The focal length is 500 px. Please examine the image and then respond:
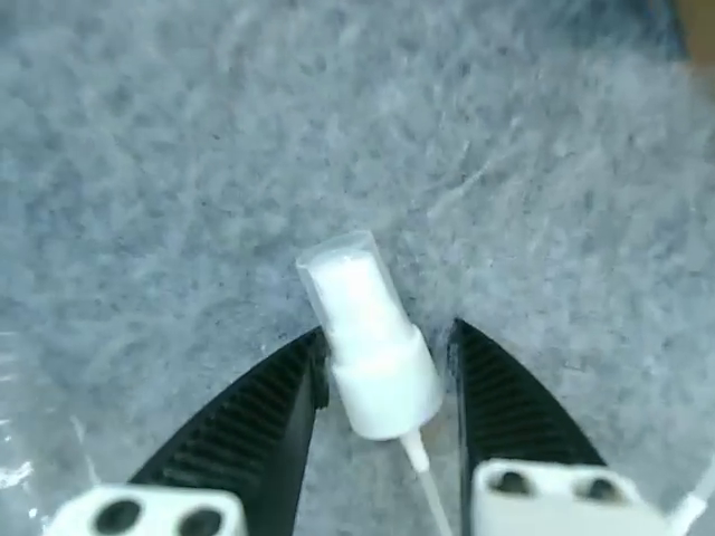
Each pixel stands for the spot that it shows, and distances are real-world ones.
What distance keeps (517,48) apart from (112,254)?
0.098 meters

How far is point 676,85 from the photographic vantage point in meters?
0.098

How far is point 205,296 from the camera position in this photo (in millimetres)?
120

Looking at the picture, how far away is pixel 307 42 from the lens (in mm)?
100

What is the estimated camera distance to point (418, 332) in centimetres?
11.6

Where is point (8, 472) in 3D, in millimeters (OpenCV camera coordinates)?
(-99, 59, 143)

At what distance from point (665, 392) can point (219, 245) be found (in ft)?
0.361

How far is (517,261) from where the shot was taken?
0.112 meters

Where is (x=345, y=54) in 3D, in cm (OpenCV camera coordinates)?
(-0.2, -4.2, 10.0)

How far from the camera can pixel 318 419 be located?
13.0 cm

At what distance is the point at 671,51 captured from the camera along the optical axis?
0.315ft

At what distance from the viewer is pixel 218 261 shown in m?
0.117

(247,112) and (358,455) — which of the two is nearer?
(247,112)

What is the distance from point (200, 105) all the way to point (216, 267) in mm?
36

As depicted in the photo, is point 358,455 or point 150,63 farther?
point 358,455

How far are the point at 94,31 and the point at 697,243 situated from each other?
133mm

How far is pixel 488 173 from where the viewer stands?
10.6 centimetres

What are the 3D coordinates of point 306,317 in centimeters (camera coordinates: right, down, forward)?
(-1.2, 1.2, 12.0)
